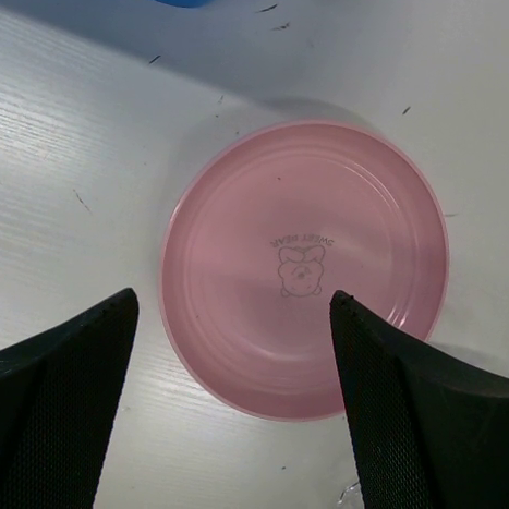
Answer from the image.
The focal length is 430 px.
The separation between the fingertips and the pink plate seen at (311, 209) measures 16cm.
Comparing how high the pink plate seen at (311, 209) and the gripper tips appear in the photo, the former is higher.
